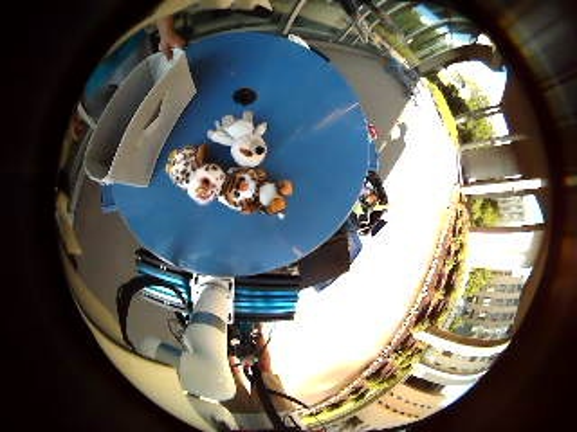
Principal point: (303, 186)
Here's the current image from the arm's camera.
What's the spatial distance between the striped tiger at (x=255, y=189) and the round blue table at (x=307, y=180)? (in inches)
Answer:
7
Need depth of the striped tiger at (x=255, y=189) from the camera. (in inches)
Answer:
12
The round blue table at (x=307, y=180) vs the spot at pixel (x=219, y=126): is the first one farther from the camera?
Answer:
Yes
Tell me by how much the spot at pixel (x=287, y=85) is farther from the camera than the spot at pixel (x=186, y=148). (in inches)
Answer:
7
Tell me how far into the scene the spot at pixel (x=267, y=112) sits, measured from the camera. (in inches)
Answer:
15
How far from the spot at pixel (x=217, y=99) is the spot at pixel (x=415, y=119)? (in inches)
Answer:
172
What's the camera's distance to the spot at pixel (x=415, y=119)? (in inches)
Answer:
100
